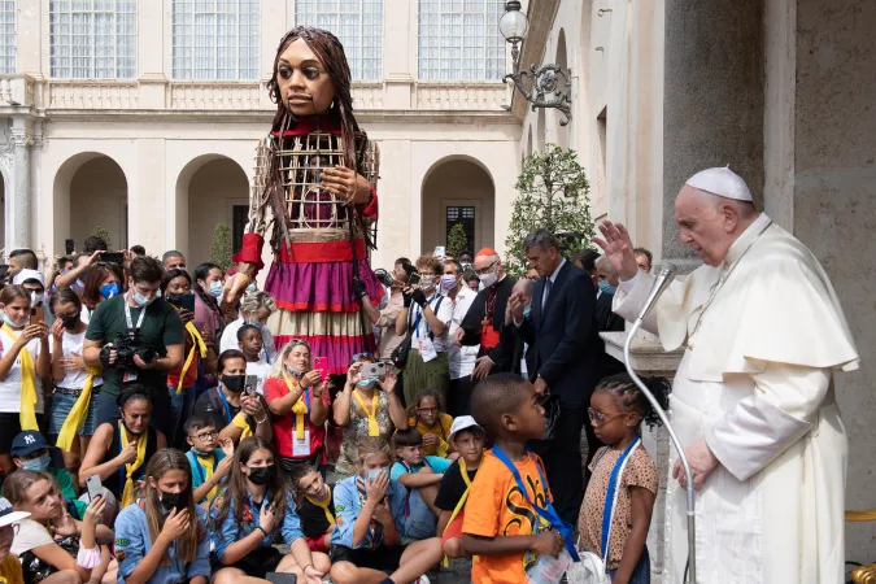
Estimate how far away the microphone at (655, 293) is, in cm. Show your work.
Edge pixels: (672, 263), (639, 319)
Actual size across the line of sight ≈ 21.8 cm
Size in pixels = √((672 - 639)² + (319 - 263)²) = 65 px
Focal length ≈ 930 px
Depth = focal length × actual size / size in pixels = 930 × 21.8 / 65 = 311.9 cm
